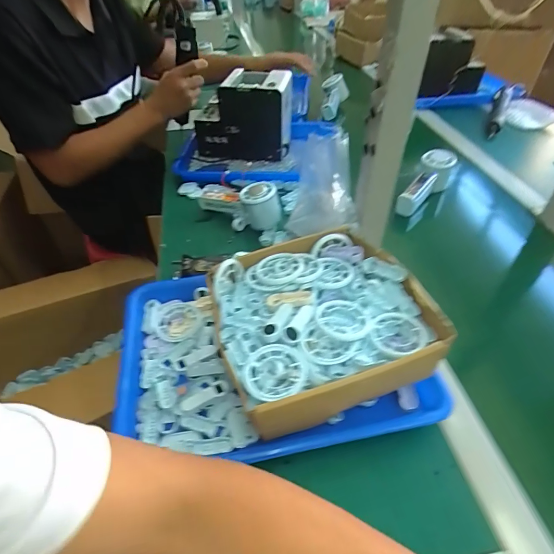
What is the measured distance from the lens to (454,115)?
88.6 cm

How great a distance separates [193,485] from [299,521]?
2.67 inches

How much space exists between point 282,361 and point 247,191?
0.326 metres

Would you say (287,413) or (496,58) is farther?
(496,58)

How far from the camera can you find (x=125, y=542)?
0.683 ft

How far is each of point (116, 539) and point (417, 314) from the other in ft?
1.070

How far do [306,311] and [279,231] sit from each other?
0.249 metres

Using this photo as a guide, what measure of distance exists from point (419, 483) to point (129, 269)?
78.6 cm

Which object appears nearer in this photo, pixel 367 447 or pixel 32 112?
pixel 367 447

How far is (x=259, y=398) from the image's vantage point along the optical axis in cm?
33.6

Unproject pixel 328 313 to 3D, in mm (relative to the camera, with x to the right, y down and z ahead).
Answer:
(55, 39, 394)

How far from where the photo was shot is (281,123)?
73.1cm

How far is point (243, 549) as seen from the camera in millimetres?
221

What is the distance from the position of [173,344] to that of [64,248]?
1.321 metres

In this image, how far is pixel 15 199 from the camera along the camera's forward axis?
4.591 ft

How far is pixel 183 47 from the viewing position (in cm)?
73.8

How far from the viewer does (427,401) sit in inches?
14.98

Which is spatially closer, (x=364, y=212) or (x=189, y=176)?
(x=364, y=212)

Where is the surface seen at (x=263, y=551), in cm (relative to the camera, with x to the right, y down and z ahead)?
(-0.8, 16.3, 22.1)

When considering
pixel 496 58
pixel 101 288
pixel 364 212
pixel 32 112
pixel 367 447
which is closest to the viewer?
pixel 367 447

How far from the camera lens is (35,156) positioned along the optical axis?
2.305 ft

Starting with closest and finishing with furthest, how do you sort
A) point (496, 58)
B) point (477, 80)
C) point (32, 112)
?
point (32, 112)
point (477, 80)
point (496, 58)

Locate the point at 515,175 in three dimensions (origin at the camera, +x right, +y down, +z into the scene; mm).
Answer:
(634, -270, 985)
